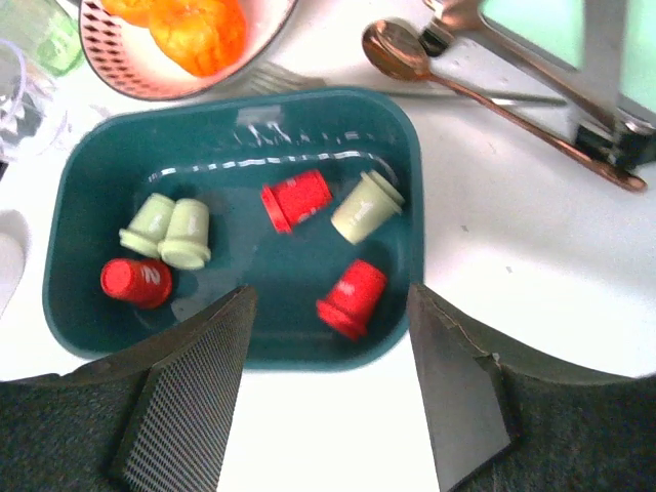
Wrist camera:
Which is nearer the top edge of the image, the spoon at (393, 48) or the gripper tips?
The spoon at (393, 48)
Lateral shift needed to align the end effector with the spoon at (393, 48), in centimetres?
Right by 4.9 centimeters
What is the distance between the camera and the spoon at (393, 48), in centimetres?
28.2 centimeters
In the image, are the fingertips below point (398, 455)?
No
